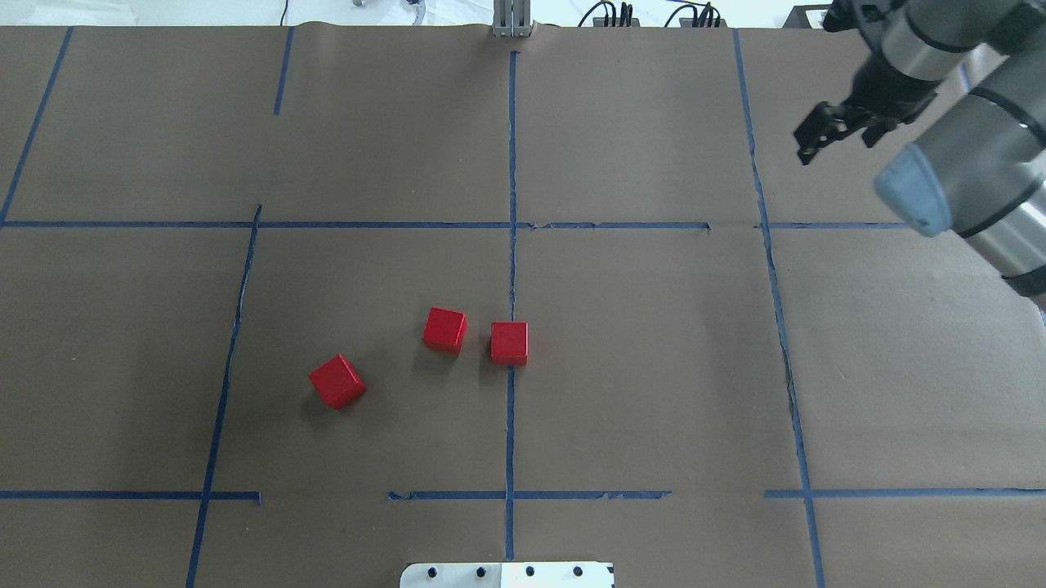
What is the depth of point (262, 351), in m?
0.822
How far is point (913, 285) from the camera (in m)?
0.863
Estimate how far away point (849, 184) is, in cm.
93.1
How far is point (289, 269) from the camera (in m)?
0.865
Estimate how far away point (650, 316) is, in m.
0.846
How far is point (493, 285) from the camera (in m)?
0.860
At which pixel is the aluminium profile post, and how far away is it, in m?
(511, 19), 0.992 m
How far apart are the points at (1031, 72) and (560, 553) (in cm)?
67.8
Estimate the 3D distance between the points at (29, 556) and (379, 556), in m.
0.437
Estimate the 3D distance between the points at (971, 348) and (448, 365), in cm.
75.9
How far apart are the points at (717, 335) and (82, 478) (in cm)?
89.0
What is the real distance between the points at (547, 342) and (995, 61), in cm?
96.7
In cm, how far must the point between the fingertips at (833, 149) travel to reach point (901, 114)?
12.7
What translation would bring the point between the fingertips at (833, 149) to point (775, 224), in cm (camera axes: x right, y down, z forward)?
-0.1, 7.6, 17.0
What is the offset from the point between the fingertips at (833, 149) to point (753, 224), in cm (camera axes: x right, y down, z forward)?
-3.5, 7.4, 17.1
